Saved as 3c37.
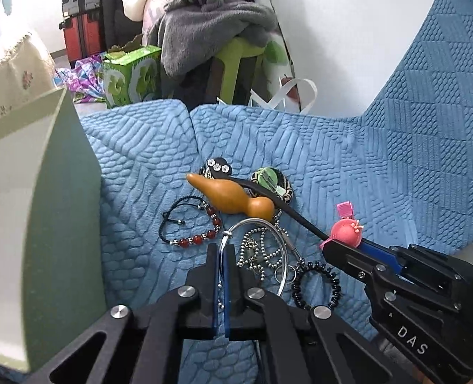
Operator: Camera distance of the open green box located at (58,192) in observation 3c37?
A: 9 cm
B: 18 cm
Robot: A
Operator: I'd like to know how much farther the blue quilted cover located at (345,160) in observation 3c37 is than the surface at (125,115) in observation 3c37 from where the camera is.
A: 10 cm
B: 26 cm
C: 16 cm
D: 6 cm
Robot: D
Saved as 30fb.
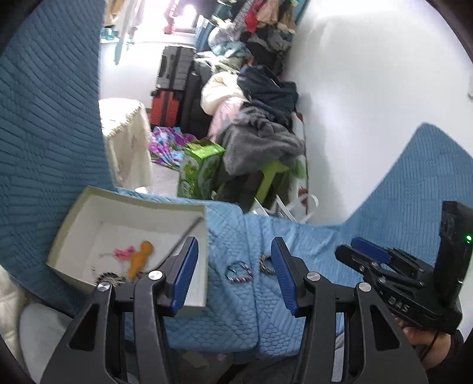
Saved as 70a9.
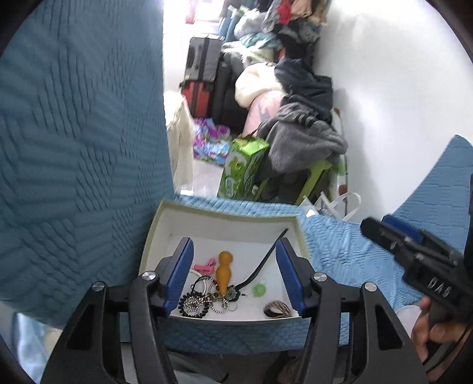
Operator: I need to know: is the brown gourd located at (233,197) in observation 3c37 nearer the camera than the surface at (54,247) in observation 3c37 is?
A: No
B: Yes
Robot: A
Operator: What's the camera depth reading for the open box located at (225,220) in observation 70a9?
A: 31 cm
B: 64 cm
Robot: A
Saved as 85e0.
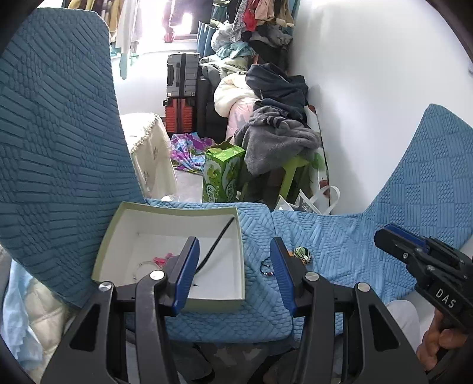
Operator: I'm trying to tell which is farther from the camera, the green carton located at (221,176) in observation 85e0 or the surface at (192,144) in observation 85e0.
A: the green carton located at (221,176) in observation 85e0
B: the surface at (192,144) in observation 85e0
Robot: B
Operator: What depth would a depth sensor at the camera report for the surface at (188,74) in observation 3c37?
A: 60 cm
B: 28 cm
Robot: A
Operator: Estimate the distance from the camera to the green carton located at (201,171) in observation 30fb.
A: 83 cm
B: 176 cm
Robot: A
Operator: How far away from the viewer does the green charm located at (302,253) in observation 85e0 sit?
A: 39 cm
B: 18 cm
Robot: A
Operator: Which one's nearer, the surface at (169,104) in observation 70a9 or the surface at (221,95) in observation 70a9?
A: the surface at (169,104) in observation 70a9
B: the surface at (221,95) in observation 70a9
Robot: A
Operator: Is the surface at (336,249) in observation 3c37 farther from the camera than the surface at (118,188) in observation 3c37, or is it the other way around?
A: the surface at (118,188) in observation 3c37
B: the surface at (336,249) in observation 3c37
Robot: A
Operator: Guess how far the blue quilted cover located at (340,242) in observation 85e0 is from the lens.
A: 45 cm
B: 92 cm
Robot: A
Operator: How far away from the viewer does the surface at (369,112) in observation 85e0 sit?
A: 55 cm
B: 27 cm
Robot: A
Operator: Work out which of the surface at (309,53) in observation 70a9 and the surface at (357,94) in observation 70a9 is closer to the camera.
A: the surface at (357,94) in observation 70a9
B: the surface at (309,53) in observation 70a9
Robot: A
